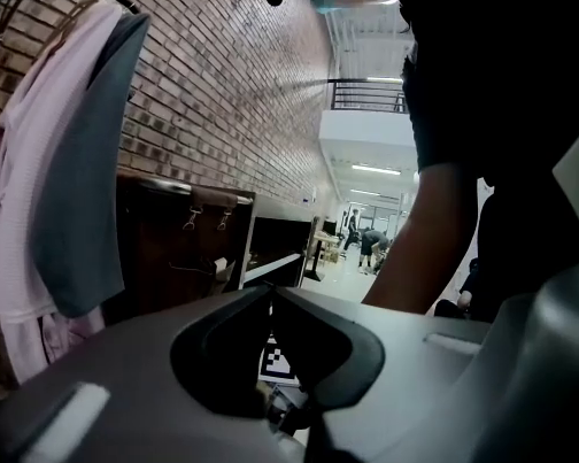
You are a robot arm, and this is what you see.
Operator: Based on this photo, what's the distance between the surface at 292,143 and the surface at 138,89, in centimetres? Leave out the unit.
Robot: 168.8
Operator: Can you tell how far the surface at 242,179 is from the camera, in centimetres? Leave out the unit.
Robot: 118.3
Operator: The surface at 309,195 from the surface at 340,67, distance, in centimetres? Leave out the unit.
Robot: 379.3
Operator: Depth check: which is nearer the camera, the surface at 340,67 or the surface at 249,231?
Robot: surface at 249,231
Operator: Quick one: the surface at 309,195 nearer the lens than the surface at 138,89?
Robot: nope
